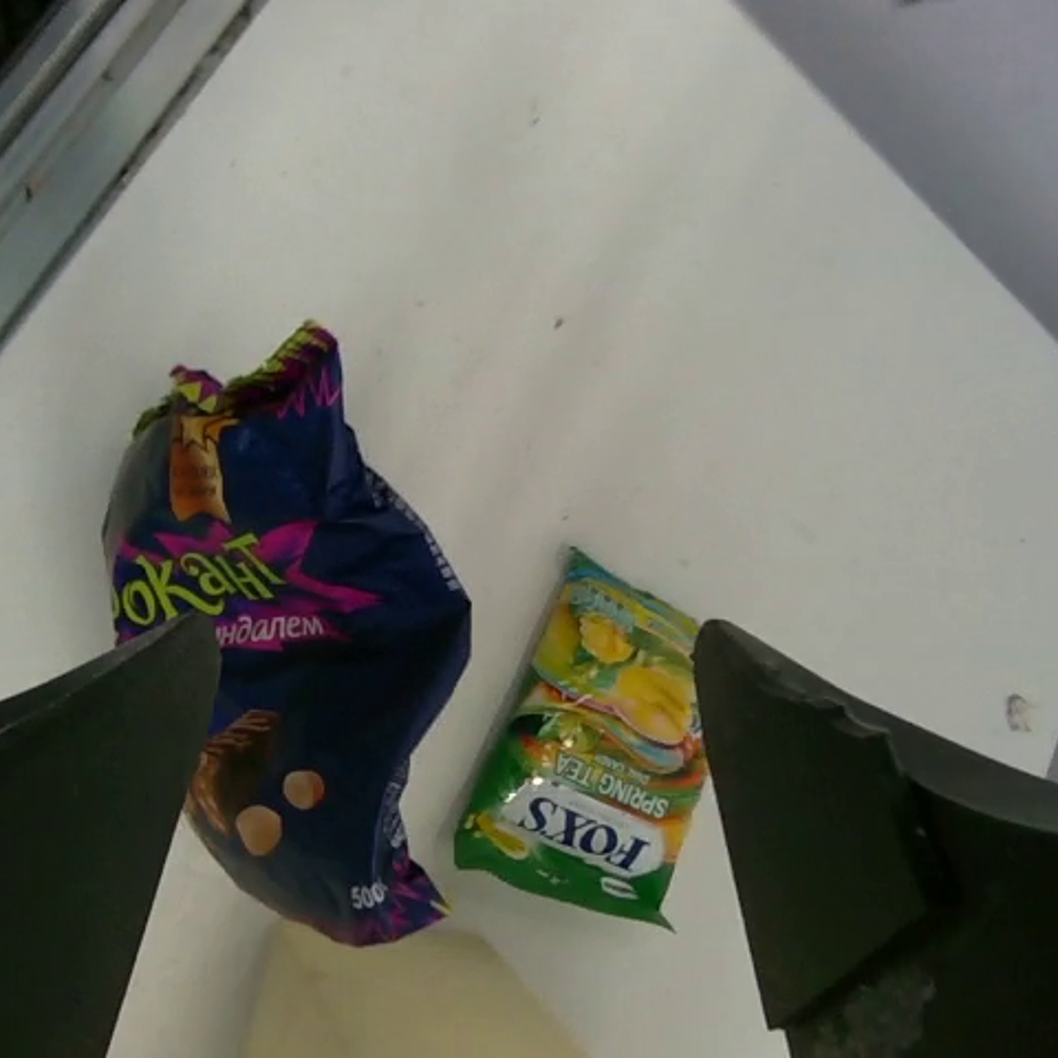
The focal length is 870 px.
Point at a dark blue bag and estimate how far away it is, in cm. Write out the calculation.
Position in the image: (252, 519)
Edge pixels: (196, 371), (414, 929)
Size in pixels = √((414 − 196)² + (929 − 371)²) = 599 px
Physical size ≈ 19.5 cm
Distance from the camera = focal length × physical size ÷ size in pixels = 870 × 19.5 ÷ 599 = 28.3 cm
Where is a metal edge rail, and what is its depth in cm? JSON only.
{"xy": [51, 186], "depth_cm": 37.5}
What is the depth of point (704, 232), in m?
0.52
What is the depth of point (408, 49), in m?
0.44
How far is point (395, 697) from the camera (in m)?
0.27
